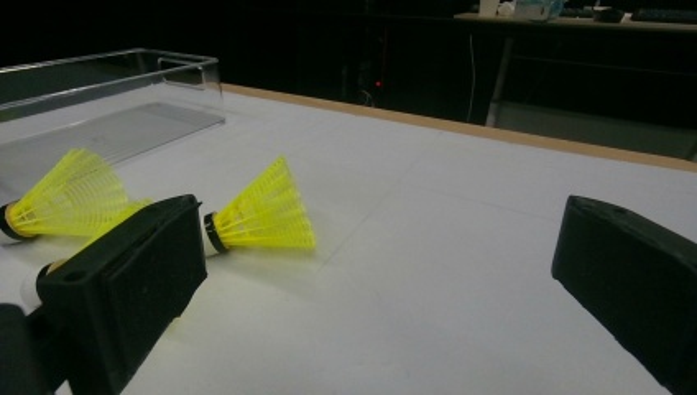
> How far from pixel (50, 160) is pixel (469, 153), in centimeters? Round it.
About 39 centimeters
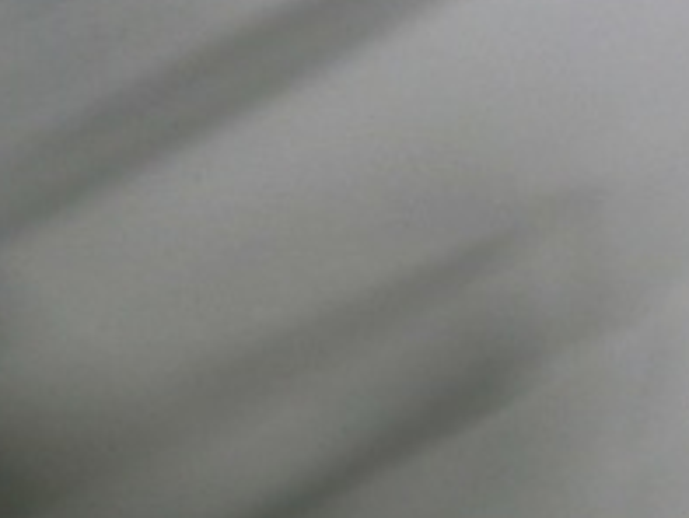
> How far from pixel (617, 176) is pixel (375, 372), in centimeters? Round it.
About 5 centimeters
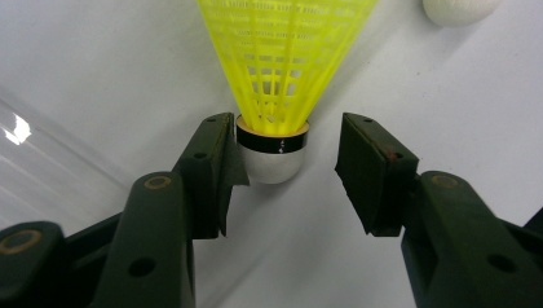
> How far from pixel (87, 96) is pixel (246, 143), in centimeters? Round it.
About 7 centimeters
